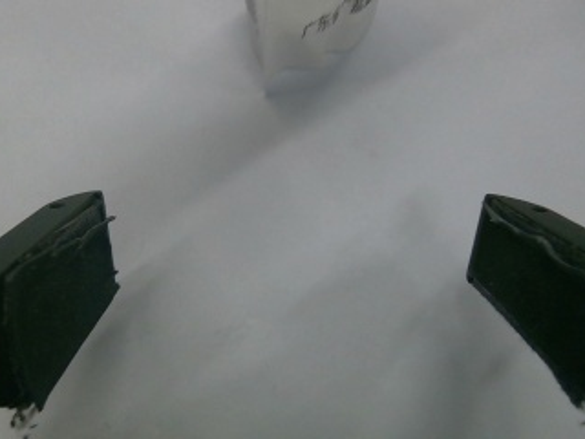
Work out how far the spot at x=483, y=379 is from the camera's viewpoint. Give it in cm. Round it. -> 10 cm
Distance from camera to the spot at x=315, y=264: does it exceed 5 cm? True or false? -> true
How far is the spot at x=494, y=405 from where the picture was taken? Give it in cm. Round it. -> 10 cm
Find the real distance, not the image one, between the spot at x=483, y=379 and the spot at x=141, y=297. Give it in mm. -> 92 mm
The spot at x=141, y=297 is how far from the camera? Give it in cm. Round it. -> 11 cm
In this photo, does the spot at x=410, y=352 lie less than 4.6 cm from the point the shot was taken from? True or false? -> false
